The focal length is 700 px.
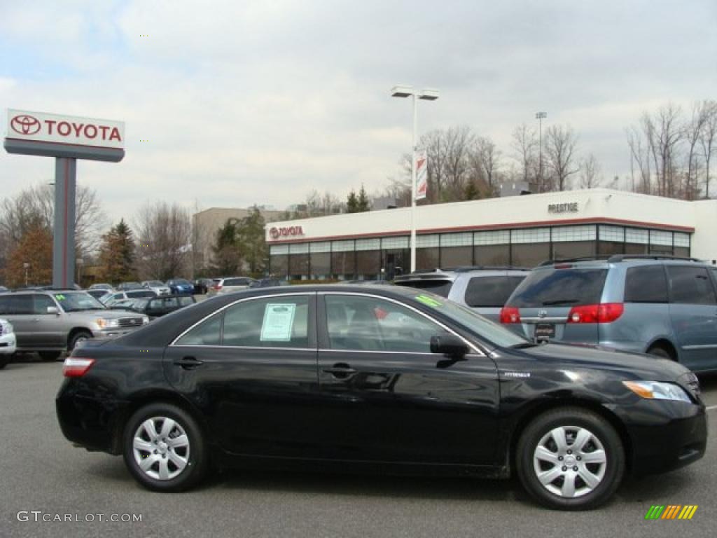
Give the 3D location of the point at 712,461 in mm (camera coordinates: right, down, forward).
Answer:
(3022, 1647, 5992)

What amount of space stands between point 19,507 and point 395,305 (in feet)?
10.3

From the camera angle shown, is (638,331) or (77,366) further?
(638,331)

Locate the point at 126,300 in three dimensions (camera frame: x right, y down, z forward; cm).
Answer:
(-867, 116, 2620)

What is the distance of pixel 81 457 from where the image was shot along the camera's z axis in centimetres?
656

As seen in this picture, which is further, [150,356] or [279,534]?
[150,356]

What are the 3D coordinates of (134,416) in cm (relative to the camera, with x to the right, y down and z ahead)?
(-176, 115, 549)

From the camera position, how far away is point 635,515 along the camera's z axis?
186 inches

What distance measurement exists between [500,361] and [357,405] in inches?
42.4

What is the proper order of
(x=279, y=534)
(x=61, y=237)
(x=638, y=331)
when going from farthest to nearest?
(x=61, y=237) → (x=638, y=331) → (x=279, y=534)

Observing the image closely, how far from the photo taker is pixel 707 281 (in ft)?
32.2

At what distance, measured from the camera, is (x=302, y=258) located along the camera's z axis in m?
50.8

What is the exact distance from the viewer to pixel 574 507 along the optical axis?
4.81 m

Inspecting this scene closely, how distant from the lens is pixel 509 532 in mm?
4465

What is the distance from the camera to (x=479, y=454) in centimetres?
493

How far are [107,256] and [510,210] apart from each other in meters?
53.7

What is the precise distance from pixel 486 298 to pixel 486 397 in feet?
20.6

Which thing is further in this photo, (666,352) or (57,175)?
(57,175)

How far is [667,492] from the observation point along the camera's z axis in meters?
5.19

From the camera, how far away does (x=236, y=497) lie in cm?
529

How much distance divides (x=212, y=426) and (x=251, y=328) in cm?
80

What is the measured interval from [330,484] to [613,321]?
442cm

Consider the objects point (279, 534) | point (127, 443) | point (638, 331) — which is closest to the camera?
point (279, 534)
